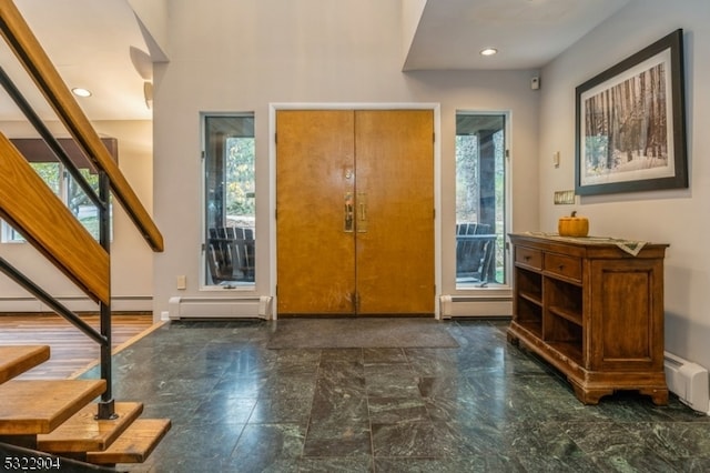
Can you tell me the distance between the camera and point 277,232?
400 centimetres

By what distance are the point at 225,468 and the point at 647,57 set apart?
10.5 feet

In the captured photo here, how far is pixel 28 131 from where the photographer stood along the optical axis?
4.85 metres

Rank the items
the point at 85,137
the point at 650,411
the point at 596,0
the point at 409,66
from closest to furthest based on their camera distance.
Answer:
the point at 85,137 < the point at 650,411 < the point at 596,0 < the point at 409,66

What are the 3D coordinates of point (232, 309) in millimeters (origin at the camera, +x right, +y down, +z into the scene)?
(-1220, 723, 3973)

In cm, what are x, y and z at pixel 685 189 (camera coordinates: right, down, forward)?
(185, -26, 224)

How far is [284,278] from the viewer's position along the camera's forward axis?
13.2ft

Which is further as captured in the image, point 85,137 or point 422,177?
point 422,177

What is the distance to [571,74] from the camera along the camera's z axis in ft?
11.1

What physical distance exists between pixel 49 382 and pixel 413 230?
3120mm

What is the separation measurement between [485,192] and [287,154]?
2.05 meters

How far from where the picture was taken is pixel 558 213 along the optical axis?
143 inches

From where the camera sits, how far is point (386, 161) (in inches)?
158

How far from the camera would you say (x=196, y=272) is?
3.98 meters

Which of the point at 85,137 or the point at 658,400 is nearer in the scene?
the point at 85,137

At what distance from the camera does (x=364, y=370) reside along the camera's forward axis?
270cm

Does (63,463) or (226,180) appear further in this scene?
(226,180)

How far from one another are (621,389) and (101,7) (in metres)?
4.61

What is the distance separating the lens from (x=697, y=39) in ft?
7.08

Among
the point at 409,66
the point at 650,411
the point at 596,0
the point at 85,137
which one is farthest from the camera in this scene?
the point at 409,66

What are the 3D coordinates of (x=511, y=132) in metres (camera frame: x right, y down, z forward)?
(1.58, -1.04, 4.01)

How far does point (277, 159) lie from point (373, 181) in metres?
0.98

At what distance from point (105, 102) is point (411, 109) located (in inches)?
133
